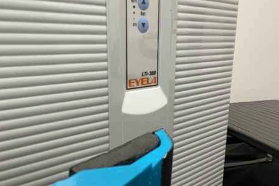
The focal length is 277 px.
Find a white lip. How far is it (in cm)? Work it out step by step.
Location: (144, 102)
Edge pixels: (142, 89), (145, 113)
Size in pixels = √((145 − 142)² + (113 − 89)²) = 24 px
True size ≈ 2.3 cm
Depth = focal length × true size / size in pixels = 277 × 2.3 / 24 = 26.5 cm
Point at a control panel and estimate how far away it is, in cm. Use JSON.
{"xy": [142, 39], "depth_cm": 23.8}
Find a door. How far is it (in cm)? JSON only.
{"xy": [21, 76], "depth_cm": 18.3}
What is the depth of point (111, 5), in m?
0.21
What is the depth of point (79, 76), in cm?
20.8
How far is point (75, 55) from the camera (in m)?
0.20
